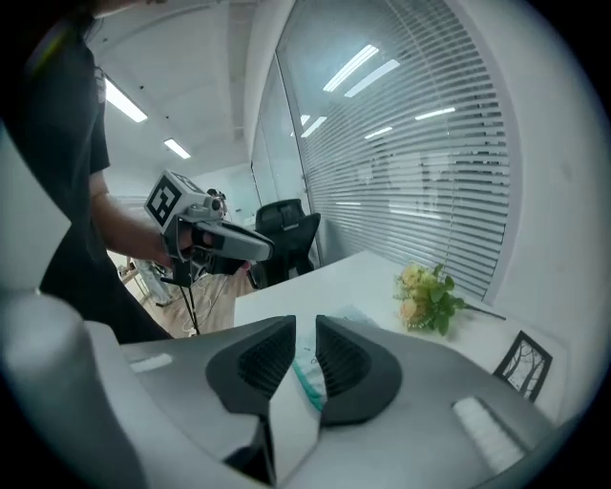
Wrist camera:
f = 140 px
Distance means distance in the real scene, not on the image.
Next, the distance between pixel x=318, y=235 and pixel x=210, y=148.
Answer: 4.56 metres
I'd like to know which is nearer the camera: pixel x=203, y=284 or pixel x=418, y=198.
Answer: pixel x=418, y=198
How much further from the camera does pixel x=318, y=235 appear to be than pixel x=297, y=378?
Answer: 1.00 metres
Judge whether pixel x=320, y=135 lies more than 2 metres away from the camera.
Answer: no
